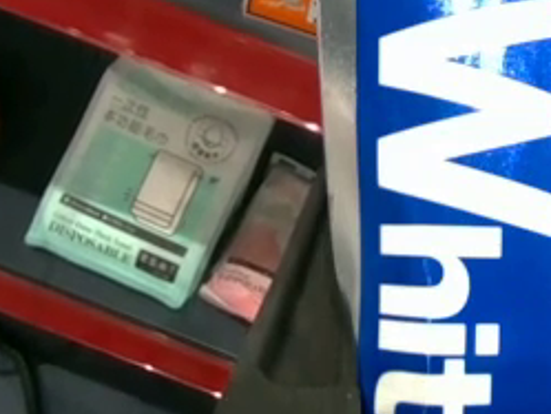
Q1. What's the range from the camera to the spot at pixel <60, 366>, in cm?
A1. 112.9 centimeters

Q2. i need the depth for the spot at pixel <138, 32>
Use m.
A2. 0.429 meters

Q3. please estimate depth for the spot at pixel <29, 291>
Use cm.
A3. 77.9 centimeters

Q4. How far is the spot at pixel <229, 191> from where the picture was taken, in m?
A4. 0.766 meters

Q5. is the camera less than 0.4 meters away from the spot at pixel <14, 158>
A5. No

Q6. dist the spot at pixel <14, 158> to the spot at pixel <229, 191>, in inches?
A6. 10.4 inches

